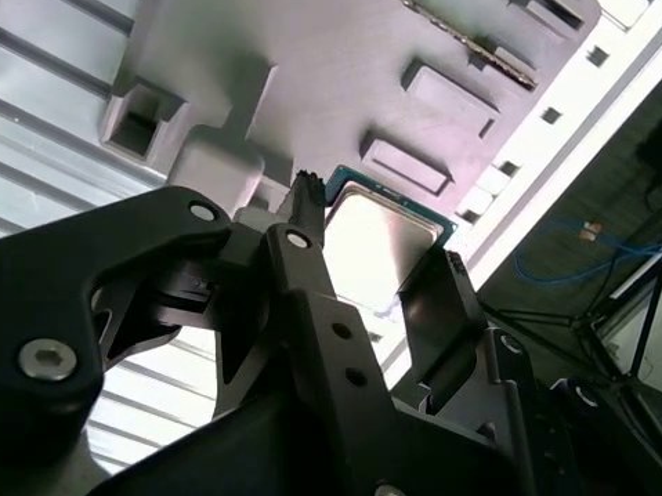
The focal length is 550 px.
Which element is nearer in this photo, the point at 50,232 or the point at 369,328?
the point at 50,232

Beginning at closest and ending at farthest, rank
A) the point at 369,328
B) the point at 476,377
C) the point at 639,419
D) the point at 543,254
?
the point at 476,377
the point at 369,328
the point at 639,419
the point at 543,254

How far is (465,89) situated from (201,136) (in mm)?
178

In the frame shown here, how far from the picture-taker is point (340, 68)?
1.023 ft

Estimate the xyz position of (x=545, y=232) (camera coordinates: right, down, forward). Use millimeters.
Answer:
(527, -37, 1345)

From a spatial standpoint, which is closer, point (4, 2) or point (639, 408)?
point (4, 2)

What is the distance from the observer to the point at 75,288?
0.076 metres

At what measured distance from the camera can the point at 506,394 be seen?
97 mm

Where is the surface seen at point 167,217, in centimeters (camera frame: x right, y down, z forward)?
(-3.0, -0.5, 10.1)

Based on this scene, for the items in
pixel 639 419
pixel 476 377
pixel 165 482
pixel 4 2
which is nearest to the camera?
pixel 165 482

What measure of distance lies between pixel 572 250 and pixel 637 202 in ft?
0.603

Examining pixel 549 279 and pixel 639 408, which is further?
pixel 549 279

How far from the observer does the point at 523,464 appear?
8.1cm

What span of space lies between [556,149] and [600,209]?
109.3cm

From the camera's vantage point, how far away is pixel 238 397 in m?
0.099

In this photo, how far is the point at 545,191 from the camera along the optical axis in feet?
1.183

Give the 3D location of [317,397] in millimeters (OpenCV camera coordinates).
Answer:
(-2, 21, 75)

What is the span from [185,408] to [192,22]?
0.997ft

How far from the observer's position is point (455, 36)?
294 mm

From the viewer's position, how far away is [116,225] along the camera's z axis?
0.092m

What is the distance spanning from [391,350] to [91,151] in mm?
256

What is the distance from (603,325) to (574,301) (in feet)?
0.377

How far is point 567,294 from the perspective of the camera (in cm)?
143.6
